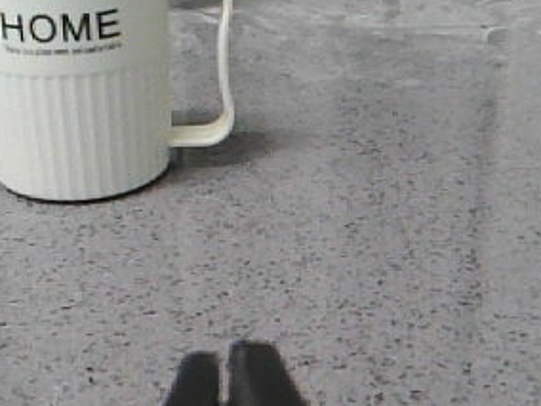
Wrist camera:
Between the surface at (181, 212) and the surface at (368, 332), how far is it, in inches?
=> Straight line: 4.2 in.
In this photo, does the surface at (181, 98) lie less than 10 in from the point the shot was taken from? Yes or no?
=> No
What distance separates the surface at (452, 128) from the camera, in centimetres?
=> 45.4 cm, roughly.
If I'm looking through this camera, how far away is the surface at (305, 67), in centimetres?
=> Maybe 53.9 cm.
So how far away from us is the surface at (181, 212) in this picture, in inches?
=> It's roughly 14.8 in from the lens.
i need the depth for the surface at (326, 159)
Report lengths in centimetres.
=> It's 42.2 cm away.
